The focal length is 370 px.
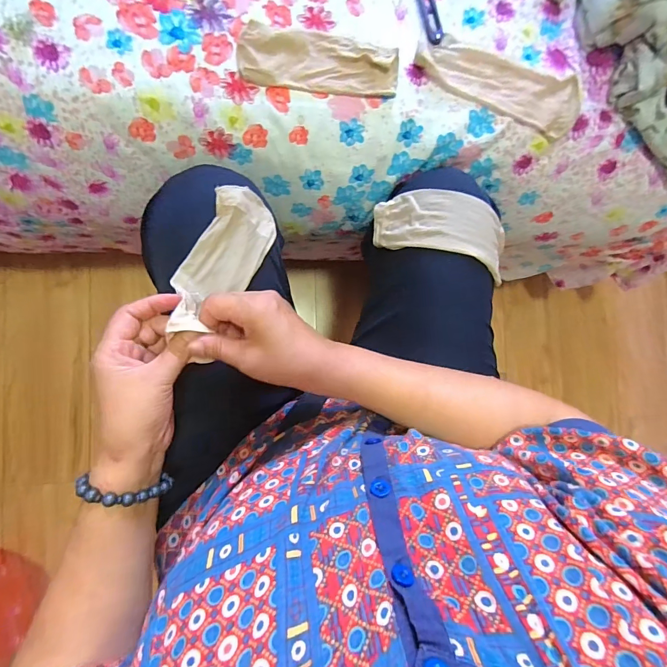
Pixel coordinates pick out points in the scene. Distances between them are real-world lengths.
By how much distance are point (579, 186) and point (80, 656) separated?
2.415 ft

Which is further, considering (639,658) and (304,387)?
(304,387)

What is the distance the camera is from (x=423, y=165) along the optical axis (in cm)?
48.3

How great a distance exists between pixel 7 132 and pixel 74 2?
0.494ft

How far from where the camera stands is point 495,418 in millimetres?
325

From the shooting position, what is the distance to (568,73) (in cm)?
46.9

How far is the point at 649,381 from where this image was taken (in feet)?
3.54

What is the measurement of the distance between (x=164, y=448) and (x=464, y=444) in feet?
0.84

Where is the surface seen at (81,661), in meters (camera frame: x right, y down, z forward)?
(-0.187, 0.242, 0.276)

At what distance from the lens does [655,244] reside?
0.65 metres

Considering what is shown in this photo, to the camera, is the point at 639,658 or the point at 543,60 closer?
the point at 639,658

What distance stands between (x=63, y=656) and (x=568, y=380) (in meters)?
1.12

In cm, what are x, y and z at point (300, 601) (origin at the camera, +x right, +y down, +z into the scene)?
(-1.8, 14.4, 20.1)

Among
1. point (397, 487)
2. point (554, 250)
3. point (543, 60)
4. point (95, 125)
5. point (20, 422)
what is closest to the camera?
point (397, 487)

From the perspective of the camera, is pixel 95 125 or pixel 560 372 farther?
pixel 560 372

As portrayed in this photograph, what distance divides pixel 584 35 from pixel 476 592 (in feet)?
2.07

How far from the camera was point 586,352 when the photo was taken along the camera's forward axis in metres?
1.03

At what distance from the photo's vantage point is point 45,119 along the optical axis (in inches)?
15.80

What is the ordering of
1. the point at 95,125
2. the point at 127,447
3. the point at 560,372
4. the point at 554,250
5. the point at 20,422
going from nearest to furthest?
the point at 127,447, the point at 95,125, the point at 554,250, the point at 20,422, the point at 560,372

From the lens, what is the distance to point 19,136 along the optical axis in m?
0.41

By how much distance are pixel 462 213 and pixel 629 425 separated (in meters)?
1.00

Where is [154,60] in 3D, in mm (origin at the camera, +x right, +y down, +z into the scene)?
(-189, -290, 397)

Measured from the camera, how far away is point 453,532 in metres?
0.23
